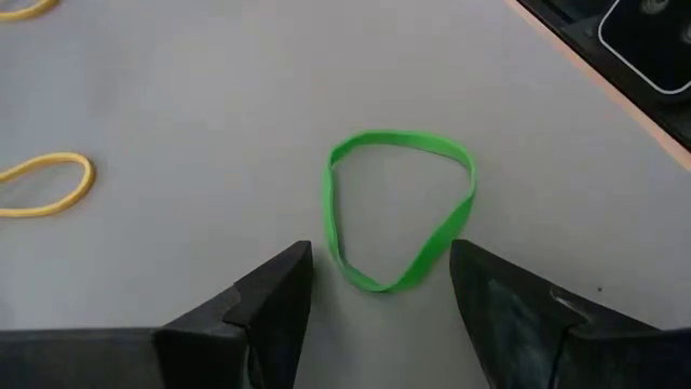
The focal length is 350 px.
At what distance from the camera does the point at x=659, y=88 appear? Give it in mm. Approximately 133mm.
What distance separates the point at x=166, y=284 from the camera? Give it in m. That's 0.110m.
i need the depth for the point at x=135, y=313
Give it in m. It's about 0.106m away.
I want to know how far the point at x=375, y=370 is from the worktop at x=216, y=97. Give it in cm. About 12.4cm, straight-line.
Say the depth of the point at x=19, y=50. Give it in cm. Close to 16.9cm.
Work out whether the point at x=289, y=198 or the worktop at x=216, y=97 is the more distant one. The worktop at x=216, y=97, by depth.
